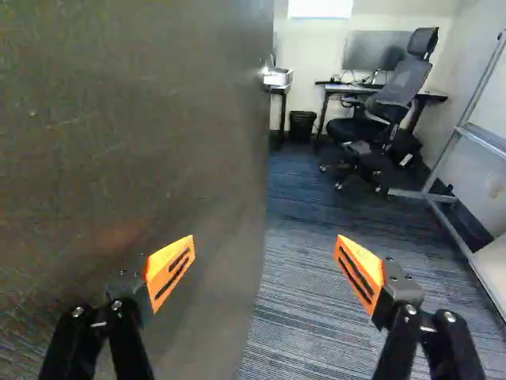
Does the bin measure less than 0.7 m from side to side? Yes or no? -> Yes.
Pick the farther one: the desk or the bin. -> The bin.
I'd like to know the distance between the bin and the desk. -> 0.65 m.
